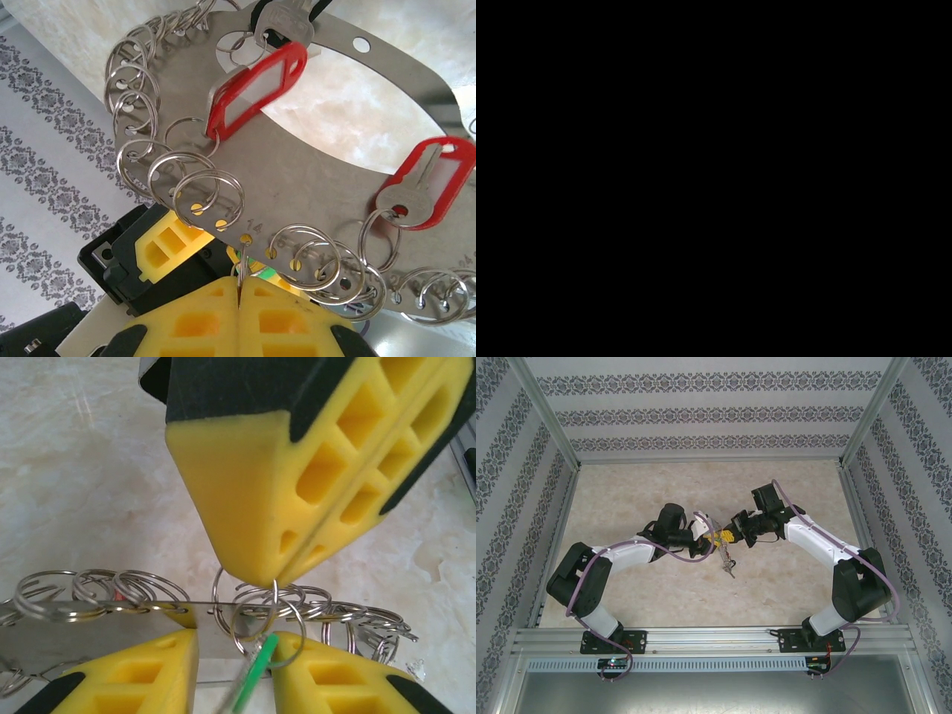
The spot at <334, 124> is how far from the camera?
approx. 230 millimeters

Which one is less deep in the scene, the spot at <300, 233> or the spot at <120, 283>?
the spot at <300, 233>

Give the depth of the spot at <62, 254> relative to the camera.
approx. 629 millimeters

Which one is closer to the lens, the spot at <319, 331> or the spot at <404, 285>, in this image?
the spot at <319, 331>

